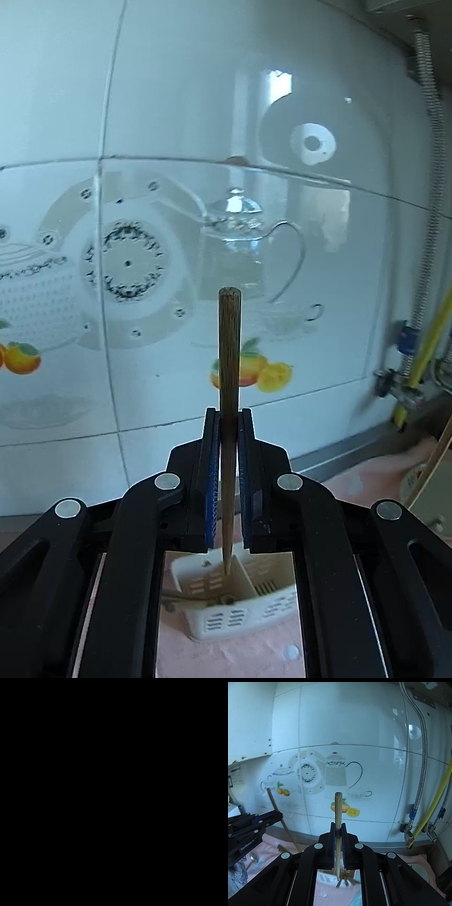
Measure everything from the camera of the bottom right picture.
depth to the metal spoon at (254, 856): 33 centimeters.
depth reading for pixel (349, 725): 25 centimeters.
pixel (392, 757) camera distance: 27 centimeters.
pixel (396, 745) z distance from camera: 25 centimeters.
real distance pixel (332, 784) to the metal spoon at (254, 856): 54 centimeters.
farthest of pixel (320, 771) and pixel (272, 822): Pixel (320, 771).
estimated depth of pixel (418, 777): 27 centimeters.
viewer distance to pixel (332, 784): 33 centimeters.
